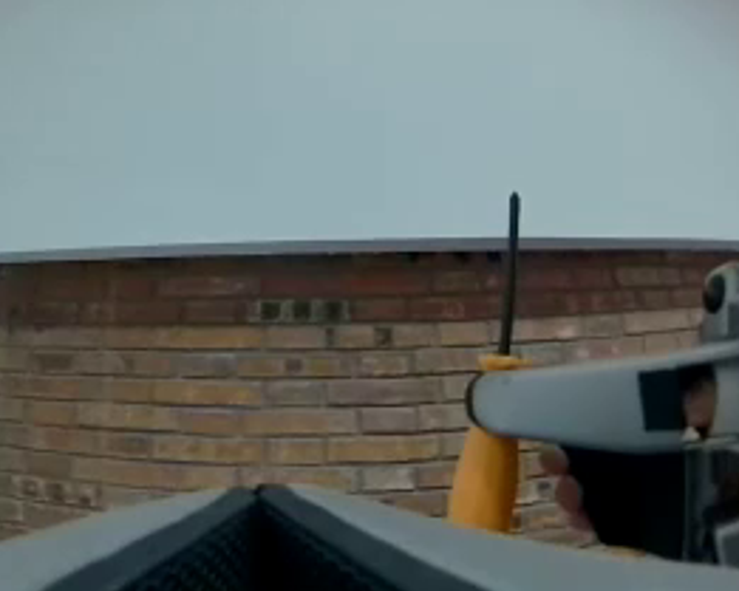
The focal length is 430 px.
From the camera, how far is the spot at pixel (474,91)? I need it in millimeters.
913mm.
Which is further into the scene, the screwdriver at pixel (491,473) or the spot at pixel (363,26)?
The spot at pixel (363,26).
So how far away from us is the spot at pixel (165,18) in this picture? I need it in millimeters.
828mm.
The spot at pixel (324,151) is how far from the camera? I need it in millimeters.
819mm.
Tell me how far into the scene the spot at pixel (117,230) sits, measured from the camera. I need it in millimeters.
714mm.
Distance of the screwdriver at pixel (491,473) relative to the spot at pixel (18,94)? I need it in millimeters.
1158mm.
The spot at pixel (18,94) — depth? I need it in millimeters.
725mm.
